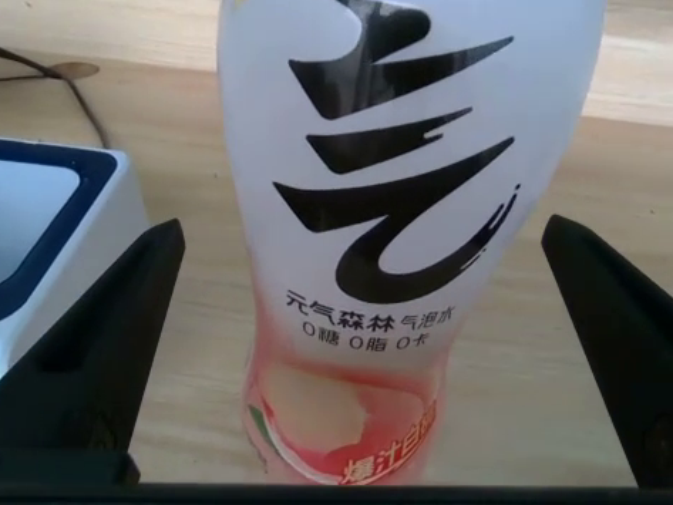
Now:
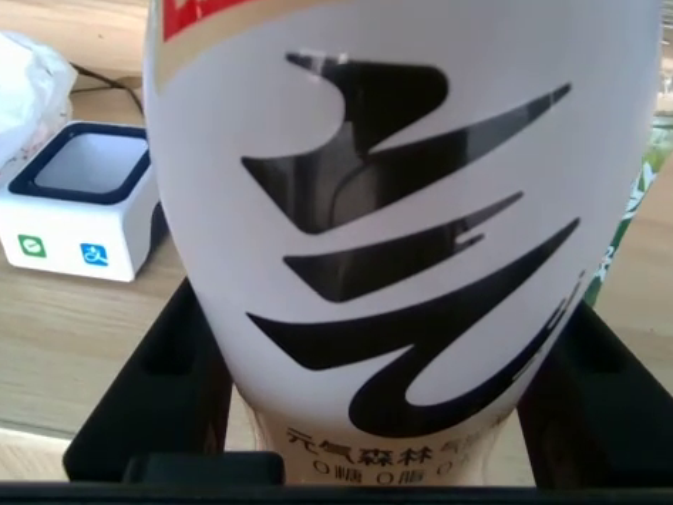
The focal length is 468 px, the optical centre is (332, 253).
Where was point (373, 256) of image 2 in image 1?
moved
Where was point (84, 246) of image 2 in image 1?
out of view
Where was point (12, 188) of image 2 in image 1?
out of view
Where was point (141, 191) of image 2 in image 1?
[60, 281]
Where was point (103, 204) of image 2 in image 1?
out of view
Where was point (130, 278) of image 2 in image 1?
hidden
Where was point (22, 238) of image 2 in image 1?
out of view
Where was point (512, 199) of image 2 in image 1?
moved
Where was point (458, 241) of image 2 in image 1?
moved
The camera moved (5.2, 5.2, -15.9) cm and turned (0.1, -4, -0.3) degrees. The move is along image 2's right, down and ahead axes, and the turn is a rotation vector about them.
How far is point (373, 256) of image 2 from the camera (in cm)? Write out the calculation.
Match in image 1: it moved, so can't triangulate
Depth ≈ 5.9 cm
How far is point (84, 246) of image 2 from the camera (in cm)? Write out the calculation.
Match in image 1: out of view, so can't triangulate
Depth ≈ 31.5 cm
